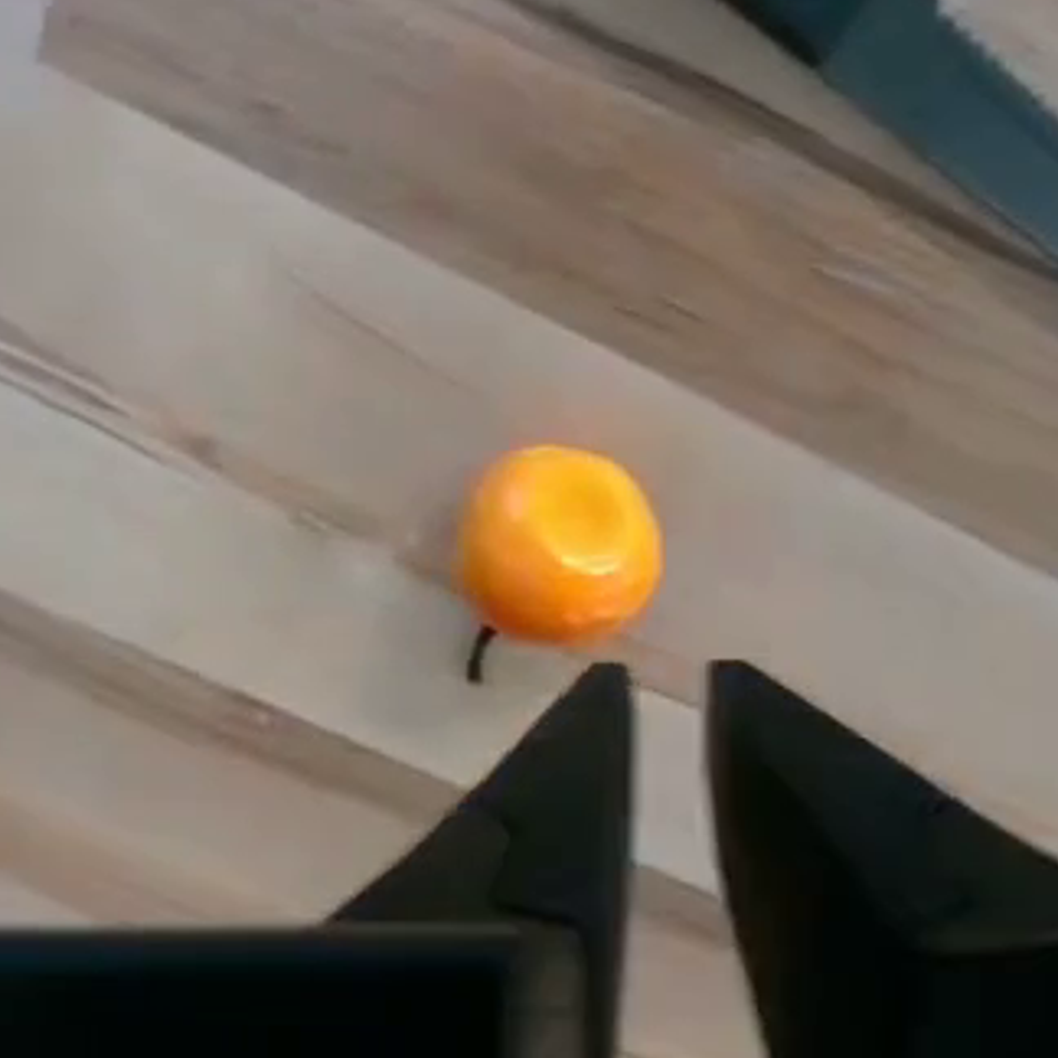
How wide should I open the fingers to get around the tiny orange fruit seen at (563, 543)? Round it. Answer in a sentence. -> My estimate is 3 centimetres.
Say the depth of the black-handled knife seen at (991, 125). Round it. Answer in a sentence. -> The camera is 15 centimetres from the black-handled knife seen at (991, 125).
